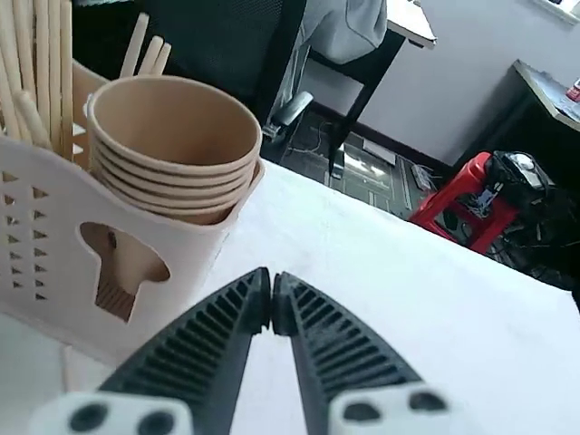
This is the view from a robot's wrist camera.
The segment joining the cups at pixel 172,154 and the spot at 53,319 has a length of 15 cm.
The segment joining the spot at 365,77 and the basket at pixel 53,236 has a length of 138 cm.
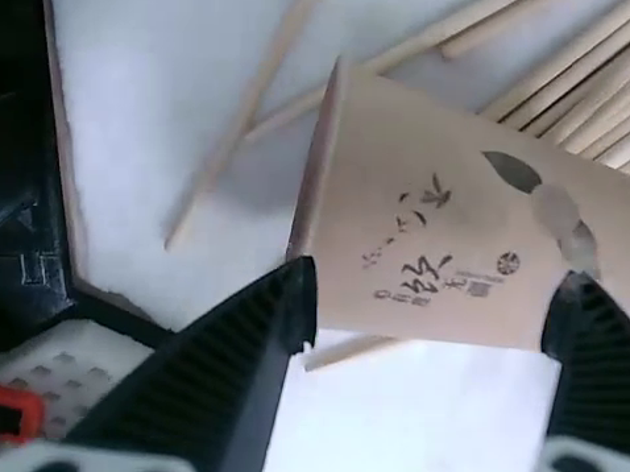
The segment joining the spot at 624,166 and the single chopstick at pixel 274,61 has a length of 13 cm.
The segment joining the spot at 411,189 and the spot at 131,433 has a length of 8 cm.
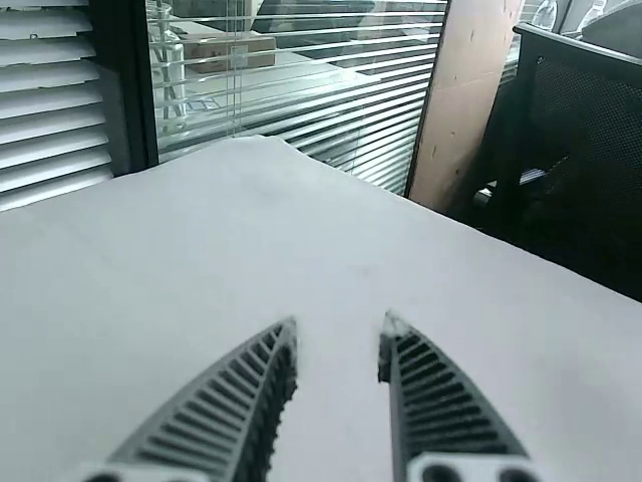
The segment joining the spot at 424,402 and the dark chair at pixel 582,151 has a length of 63 cm.
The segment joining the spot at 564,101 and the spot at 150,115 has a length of 52 cm.
